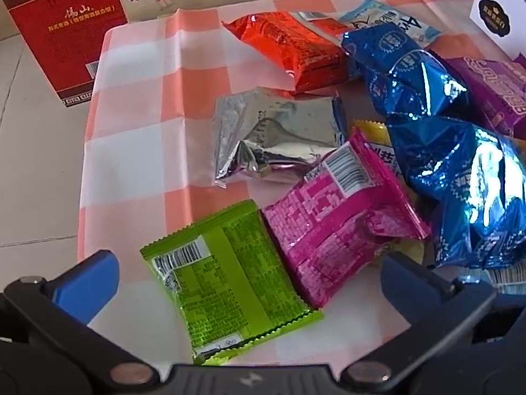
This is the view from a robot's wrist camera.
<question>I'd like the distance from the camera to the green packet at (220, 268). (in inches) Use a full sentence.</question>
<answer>Along the camera's viewing axis, the green packet at (220, 268) is 8.1 in out.</answer>
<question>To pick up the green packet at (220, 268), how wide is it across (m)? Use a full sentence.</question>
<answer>Edge to edge, the green packet at (220, 268) spans 0.058 m.</answer>
